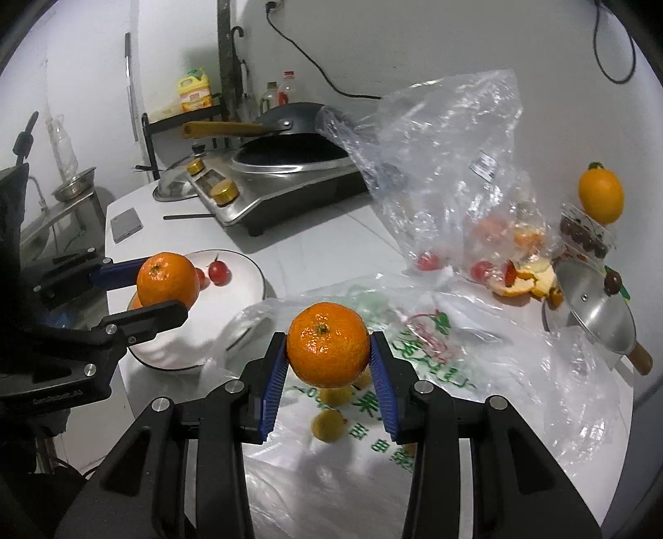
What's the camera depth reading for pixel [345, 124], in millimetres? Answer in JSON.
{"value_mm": 416}

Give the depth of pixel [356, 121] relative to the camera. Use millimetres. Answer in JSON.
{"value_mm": 428}

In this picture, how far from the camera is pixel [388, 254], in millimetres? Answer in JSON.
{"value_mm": 352}

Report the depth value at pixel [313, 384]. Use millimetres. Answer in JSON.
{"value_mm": 105}

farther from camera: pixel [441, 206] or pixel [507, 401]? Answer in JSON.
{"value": "pixel [441, 206]"}

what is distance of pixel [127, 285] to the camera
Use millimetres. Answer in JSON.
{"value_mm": 142}

